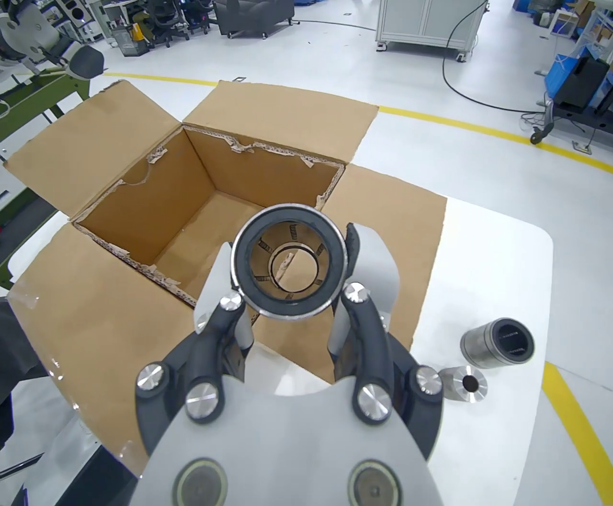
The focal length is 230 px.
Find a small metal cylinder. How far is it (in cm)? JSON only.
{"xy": [514, 338], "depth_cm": 25.3}
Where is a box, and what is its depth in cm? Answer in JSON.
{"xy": [152, 192], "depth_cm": 37.6}
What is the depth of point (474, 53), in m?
2.135
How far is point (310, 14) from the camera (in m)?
3.644
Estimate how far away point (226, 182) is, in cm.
45.8
